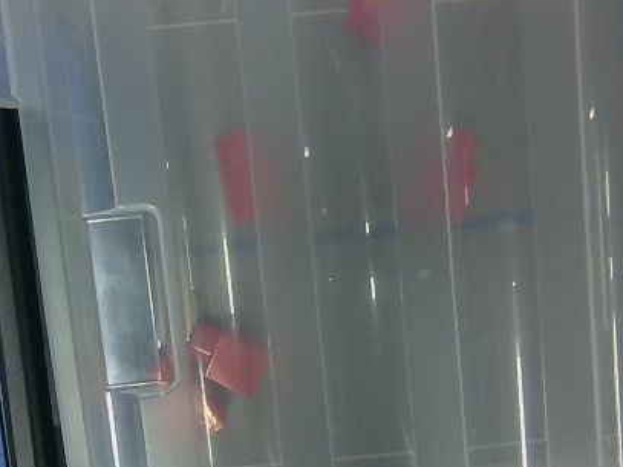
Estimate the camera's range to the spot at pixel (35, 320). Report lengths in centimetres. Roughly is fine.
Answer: 28 cm
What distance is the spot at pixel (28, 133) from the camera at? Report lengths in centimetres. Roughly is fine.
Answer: 28 cm
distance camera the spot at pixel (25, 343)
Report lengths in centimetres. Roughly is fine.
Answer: 27 cm
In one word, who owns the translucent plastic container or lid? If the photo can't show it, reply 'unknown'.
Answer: Unknown
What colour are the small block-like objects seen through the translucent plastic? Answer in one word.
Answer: Red
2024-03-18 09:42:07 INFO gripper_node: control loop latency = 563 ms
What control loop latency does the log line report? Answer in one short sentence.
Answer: The log line reports a control loop latency of 563 ms.
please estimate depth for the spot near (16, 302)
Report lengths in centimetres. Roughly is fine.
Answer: 27 cm
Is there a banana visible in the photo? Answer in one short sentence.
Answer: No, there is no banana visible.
